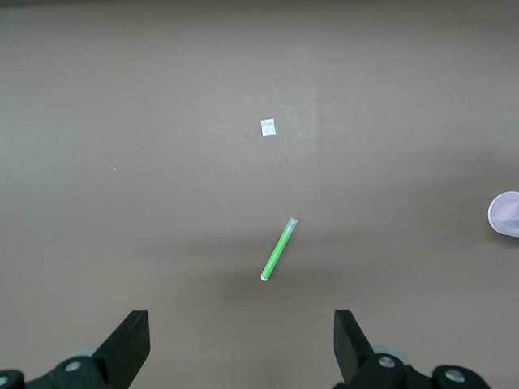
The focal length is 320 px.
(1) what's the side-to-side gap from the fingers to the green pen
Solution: 3.9 centimetres to the right.
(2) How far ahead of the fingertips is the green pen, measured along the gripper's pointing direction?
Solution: Approximately 42.2 centimetres.
